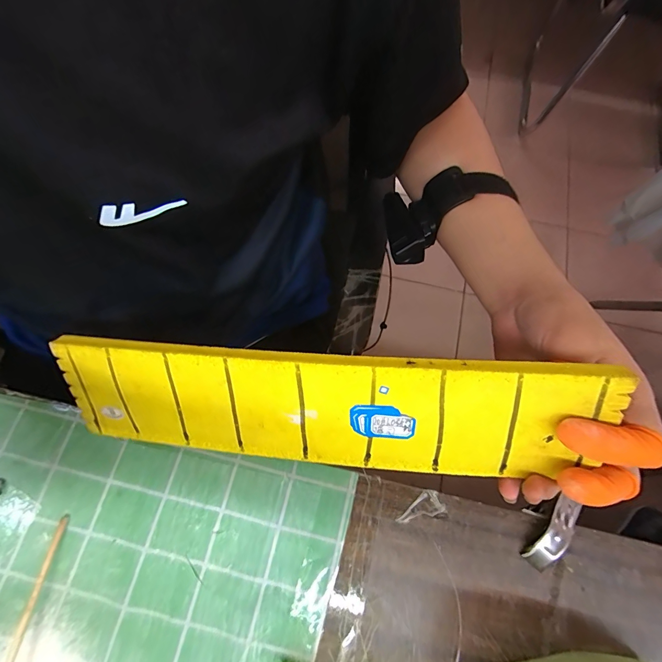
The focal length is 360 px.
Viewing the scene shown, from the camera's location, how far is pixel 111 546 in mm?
280

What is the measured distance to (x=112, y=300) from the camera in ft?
0.878

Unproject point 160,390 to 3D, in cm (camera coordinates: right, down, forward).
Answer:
(-11.3, 3.9, 23.8)

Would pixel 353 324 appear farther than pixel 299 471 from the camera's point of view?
Yes

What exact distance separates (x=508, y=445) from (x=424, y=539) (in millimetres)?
123

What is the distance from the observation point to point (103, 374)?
0.242m

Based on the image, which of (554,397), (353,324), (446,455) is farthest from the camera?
(353,324)

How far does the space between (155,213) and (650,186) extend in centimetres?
99.0

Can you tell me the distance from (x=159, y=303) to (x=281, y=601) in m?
0.248

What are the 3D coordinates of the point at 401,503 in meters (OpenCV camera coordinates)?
(0.058, 0.141, 0.293)

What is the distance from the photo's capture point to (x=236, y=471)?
0.297 m

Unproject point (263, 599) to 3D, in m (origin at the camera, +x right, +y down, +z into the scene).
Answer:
(-0.051, 0.201, 0.269)

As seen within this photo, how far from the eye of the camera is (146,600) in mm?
268

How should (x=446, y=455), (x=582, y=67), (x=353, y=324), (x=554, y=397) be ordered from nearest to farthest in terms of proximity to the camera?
(x=554, y=397)
(x=446, y=455)
(x=353, y=324)
(x=582, y=67)

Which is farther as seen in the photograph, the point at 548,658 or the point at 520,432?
the point at 548,658

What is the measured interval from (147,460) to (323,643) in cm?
19.4

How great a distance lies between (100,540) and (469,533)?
291mm

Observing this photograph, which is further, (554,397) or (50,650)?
(50,650)

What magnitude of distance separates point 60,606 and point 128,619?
53 mm

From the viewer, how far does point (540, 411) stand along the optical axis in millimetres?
199

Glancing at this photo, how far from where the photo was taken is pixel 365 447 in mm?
229

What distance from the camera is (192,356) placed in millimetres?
221

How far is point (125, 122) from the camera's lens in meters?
0.164
